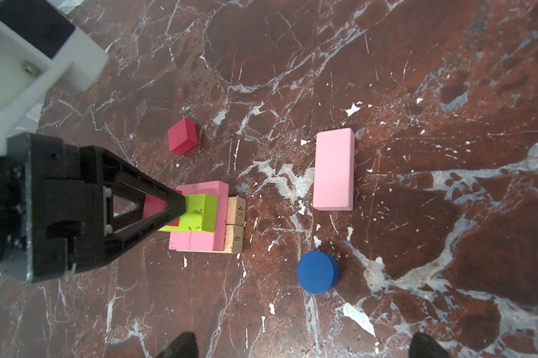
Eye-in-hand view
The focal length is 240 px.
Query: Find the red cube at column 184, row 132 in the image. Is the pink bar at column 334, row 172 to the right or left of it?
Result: right
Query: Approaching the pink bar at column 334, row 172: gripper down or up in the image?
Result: up
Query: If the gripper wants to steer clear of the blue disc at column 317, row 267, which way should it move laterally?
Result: left
